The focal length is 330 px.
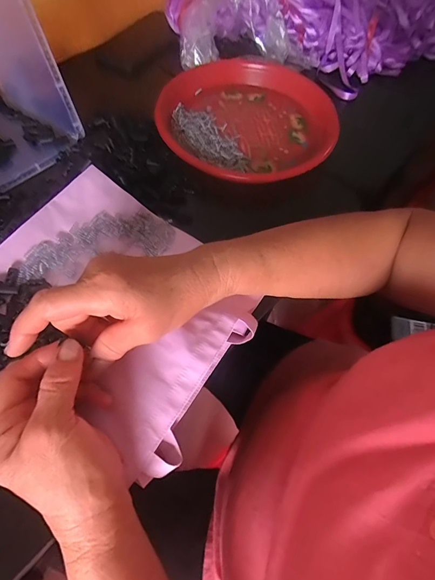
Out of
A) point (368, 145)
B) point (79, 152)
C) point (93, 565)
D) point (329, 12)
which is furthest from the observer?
point (368, 145)

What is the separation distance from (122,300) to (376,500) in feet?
0.648

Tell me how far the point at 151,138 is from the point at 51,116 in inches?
5.22

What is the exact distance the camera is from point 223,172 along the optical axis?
393 millimetres

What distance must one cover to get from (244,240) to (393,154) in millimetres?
972

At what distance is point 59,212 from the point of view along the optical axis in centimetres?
35.6

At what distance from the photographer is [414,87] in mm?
681

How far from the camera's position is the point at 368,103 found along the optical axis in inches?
31.59

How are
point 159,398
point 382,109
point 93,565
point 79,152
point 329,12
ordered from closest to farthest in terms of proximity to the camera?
point 93,565, point 159,398, point 79,152, point 329,12, point 382,109

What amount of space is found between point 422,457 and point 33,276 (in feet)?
1.163

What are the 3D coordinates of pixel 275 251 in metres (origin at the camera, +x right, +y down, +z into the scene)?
(0.050, -0.033, 0.284)

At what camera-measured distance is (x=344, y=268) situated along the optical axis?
0.303 metres

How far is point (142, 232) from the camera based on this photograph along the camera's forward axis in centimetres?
36.6

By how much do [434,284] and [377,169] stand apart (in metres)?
1.015

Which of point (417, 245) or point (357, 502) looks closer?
point (357, 502)

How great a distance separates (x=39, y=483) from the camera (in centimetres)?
19.9

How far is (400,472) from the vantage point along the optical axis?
201mm

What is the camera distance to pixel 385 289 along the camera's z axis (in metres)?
0.353

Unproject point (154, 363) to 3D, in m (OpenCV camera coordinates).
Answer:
(-0.055, 0.063, 0.288)

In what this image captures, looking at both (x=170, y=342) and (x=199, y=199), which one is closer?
(x=170, y=342)

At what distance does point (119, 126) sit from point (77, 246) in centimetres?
18.2

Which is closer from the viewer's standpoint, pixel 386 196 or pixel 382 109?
pixel 382 109

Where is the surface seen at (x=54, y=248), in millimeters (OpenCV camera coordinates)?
(-171, -44, 348)
